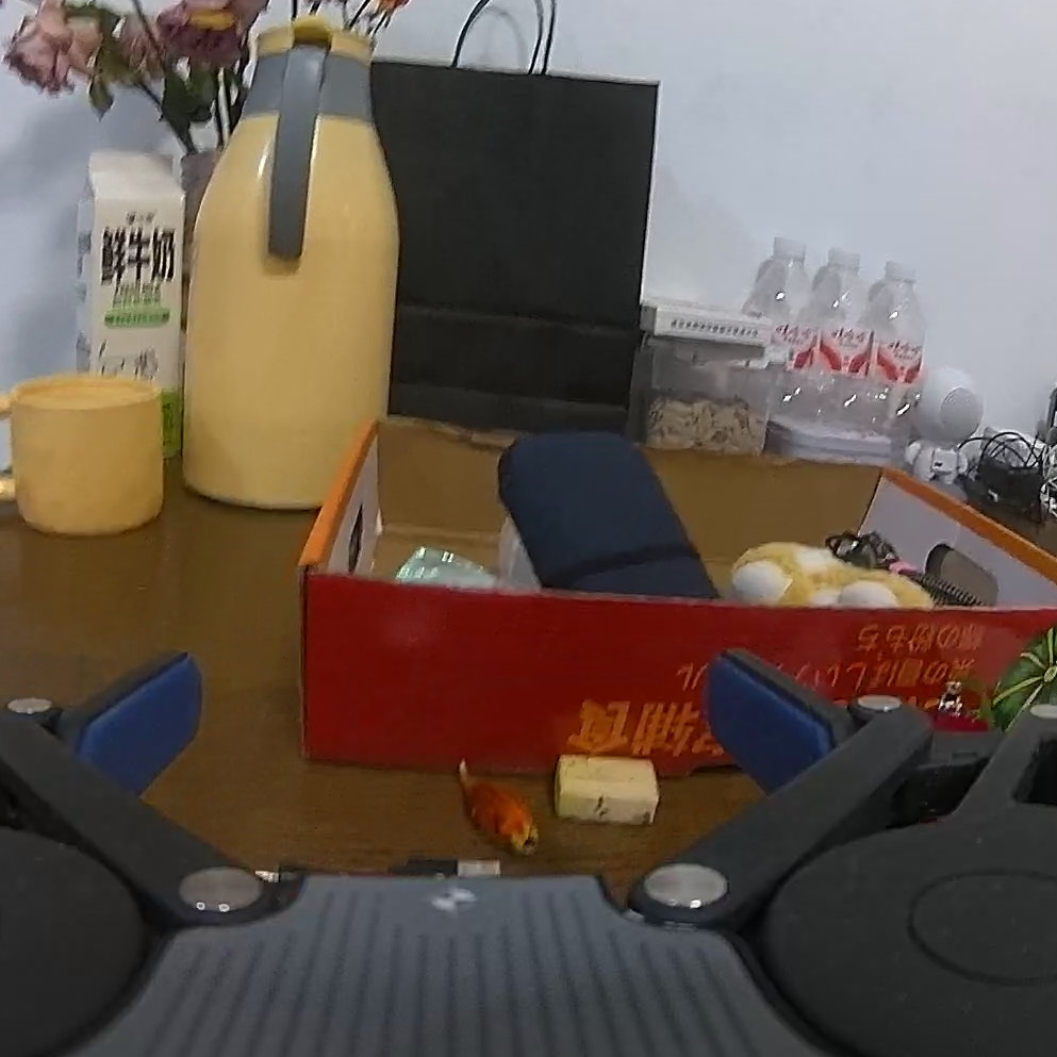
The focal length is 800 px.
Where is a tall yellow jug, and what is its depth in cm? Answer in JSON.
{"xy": [297, 237], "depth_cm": 43.5}
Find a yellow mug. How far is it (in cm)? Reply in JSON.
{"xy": [84, 434], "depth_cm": 40.2}
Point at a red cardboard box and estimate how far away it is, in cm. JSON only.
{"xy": [409, 674], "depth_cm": 23.4}
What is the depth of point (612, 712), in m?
0.239
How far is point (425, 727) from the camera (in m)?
0.240
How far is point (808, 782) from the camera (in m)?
0.075
